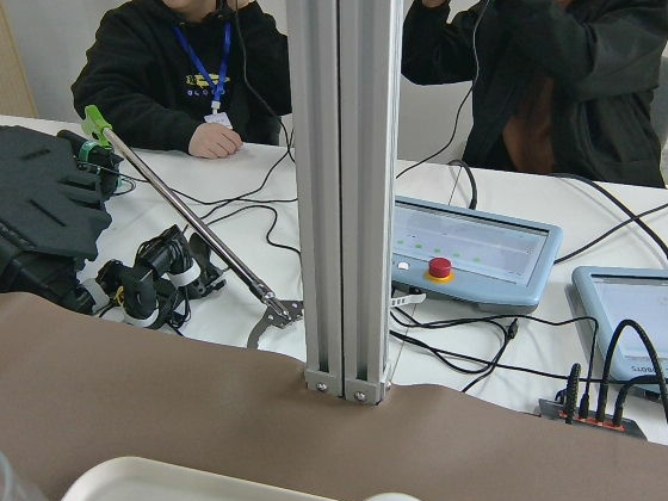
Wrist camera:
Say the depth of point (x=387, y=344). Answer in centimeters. approximately 43.6 cm
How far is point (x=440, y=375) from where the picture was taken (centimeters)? approximately 62.7 cm
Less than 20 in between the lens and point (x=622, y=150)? no
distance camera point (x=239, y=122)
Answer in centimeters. approximately 140.4 cm
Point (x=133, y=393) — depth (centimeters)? approximately 47.2 cm
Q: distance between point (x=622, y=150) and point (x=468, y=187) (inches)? approximately 18.4 in
